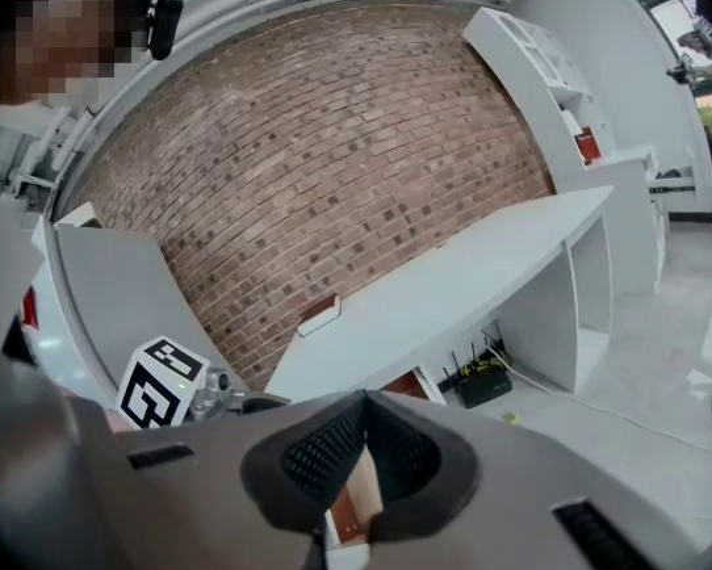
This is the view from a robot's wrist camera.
Camera distance of the surface at column 335, row 307 in cm?
65.9
Camera distance of the surface at column 515, row 393 in cm?
67.7
Camera distance of the surface at column 255, row 281 in cm?
84.0
Camera distance of the surface at column 314, row 306 in cm?
82.9
Camera distance of the surface at column 363, row 346 in cm?
39.2
Camera distance of the surface at column 254, row 231 in cm?
81.0
